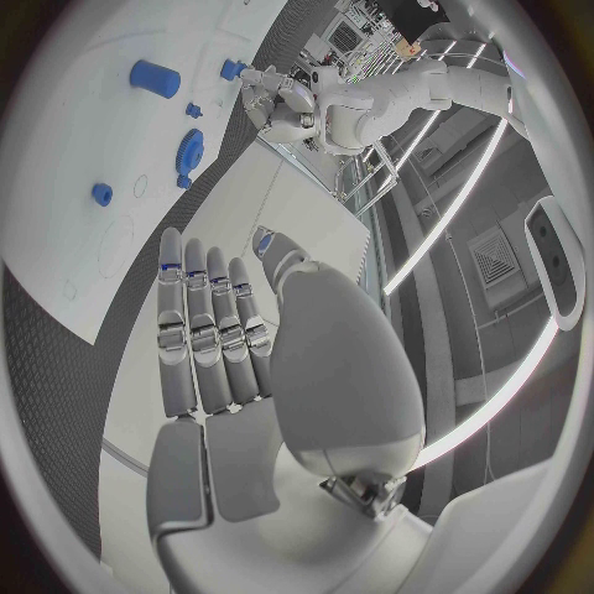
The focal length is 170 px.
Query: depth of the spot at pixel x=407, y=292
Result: Approximately 85.0 in.
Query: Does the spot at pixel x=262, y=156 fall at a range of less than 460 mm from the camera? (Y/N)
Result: N.
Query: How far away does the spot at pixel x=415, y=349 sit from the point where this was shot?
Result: Approximately 74.8 in.
